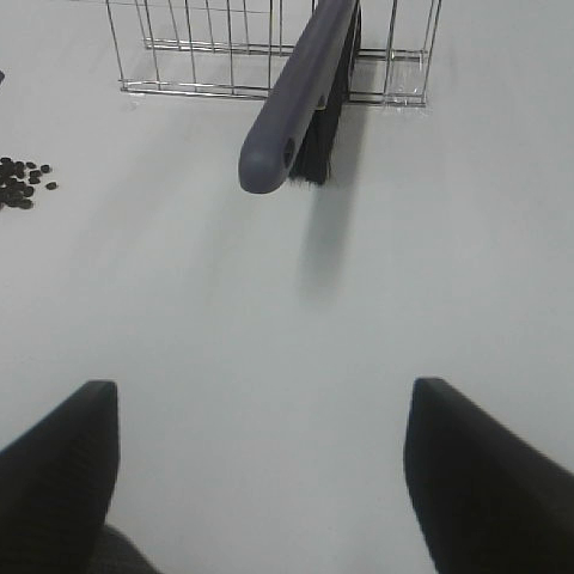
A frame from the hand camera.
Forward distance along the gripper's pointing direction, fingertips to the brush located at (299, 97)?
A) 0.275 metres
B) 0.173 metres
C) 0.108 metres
A
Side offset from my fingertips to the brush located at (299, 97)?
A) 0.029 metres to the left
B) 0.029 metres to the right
B
